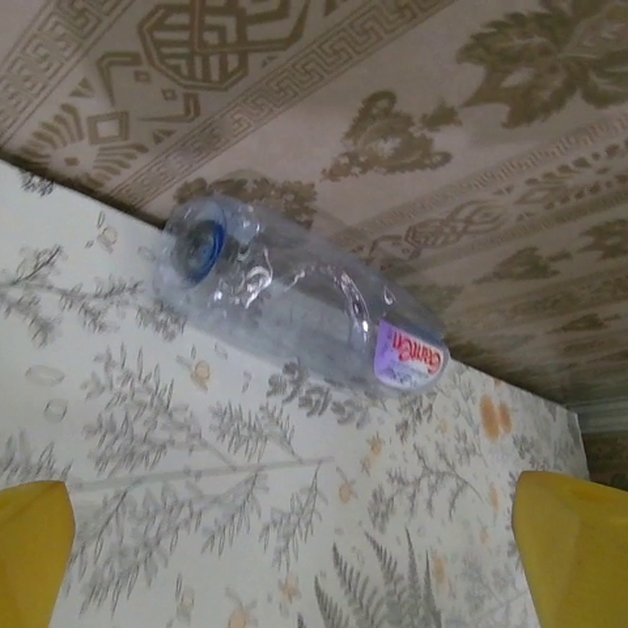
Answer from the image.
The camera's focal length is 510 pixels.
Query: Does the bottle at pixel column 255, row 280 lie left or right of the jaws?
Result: left
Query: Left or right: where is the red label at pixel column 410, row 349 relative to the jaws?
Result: right
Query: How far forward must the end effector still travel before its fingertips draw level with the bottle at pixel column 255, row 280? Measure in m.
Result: 0.112 meters
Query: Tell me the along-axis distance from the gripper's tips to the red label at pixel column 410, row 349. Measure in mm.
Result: 141 millimeters
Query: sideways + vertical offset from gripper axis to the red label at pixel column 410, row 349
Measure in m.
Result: right 0.060 meters; down 0.049 meters
